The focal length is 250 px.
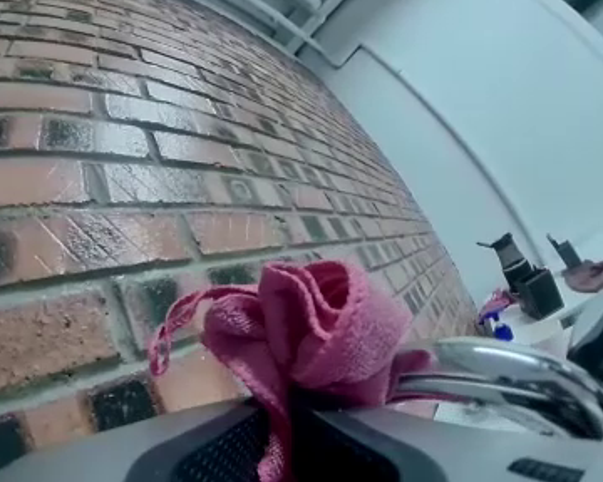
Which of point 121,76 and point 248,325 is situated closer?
point 248,325

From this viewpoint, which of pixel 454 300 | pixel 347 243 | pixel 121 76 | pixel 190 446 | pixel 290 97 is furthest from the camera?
pixel 454 300

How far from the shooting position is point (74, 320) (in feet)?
0.368

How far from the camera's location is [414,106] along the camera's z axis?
1346 mm

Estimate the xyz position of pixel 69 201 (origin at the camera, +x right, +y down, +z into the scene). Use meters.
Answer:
(-0.171, -0.035, 0.145)

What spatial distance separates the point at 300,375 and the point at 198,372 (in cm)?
10.4

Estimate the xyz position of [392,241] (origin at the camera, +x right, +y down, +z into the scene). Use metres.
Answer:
(0.232, 0.000, 0.634)

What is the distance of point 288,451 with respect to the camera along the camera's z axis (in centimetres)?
8.4

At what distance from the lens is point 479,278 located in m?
1.194

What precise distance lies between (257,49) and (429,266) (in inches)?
41.14

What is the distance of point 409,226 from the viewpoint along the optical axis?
882 millimetres

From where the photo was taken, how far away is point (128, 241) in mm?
166

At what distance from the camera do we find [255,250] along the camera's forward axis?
0.262 metres

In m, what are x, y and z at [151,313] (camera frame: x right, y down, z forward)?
(-0.103, 0.049, 0.151)

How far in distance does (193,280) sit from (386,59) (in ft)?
5.871

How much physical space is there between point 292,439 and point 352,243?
0.381 m

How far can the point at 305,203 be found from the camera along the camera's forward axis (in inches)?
15.83

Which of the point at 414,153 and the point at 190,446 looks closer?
the point at 190,446

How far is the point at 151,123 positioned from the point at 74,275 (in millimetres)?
208

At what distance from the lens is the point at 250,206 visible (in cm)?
29.7

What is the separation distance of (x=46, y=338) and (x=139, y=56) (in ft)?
1.431

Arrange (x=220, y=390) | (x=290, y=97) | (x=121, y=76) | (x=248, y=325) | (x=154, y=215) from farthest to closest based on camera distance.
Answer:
(x=290, y=97) → (x=121, y=76) → (x=154, y=215) → (x=220, y=390) → (x=248, y=325)

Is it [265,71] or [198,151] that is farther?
[265,71]
